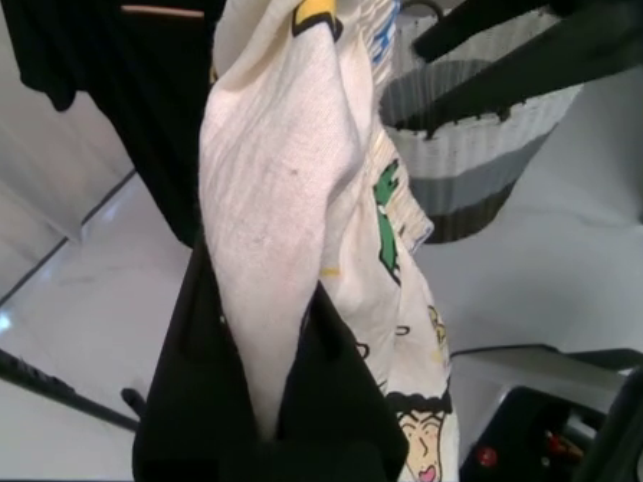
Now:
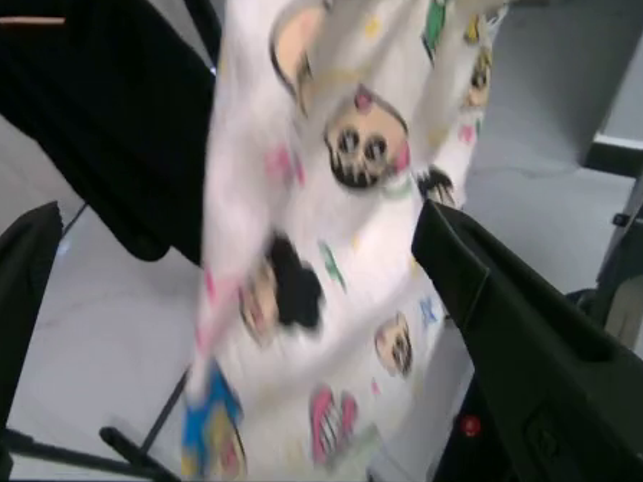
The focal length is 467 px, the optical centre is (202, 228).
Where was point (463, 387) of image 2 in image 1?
[489, 415]
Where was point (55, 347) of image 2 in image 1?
[88, 304]
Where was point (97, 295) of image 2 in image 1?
[134, 262]
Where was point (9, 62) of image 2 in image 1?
[127, 47]
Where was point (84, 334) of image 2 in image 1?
[117, 297]
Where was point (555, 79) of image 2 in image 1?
[633, 130]
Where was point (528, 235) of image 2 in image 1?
[572, 282]
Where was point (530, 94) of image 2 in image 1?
[602, 140]
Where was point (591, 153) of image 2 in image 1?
out of view
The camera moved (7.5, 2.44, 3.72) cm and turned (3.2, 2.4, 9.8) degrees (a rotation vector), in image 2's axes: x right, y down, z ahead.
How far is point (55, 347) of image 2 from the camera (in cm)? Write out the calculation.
In image 1: (88, 304)
Lens distortion: small
Without the rotation = (88, 304) rotated by (-3.2, -2.4, -9.8) degrees = (83, 352)
Shift in x = 83 - 55 = 28 px
Pixels from centre = 83 - 202 = -119 px
Depth = (focal length × move right - pixels from centre × move ahead) / shift = (467 × 7.5 - (-119) × 3.72) / 28 = (3502.5 - (-442.68)) / 28 = 3945.18 / 28 = 140.9 cm
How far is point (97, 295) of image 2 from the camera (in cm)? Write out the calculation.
In image 1: (134, 262)
Lens distortion: small
Without the rotation = (134, 262) rotated by (-3.2, -2.4, -9.8) degrees = (123, 301)
Shift in x = 123 - 97 = 26 px
Pixels from centre = 123 - 202 = -79 px
Depth = (focal length × move right - pixels from centre × move ahead) / shift = (467 × 7.5 - (-79) × 3.72) / 26 = (3502.5 - (-293.88)) / 26 = 3796.38 / 26 = 146.0 cm
